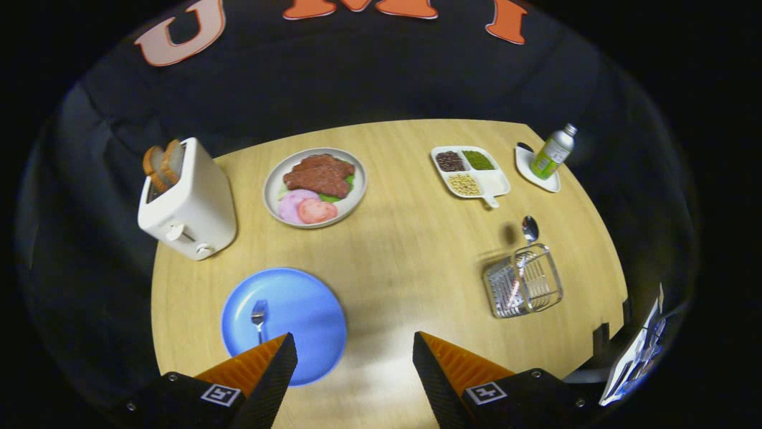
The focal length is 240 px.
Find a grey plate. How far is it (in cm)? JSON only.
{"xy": [346, 206], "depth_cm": 40.9}
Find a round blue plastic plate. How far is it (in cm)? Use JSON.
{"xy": [307, 310], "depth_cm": 32.3}
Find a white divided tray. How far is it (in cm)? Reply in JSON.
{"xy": [470, 172], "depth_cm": 42.5}
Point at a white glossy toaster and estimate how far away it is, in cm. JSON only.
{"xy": [188, 203], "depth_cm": 26.5}
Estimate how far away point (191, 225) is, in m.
0.293
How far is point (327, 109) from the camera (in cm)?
51.3
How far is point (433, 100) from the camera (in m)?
0.508
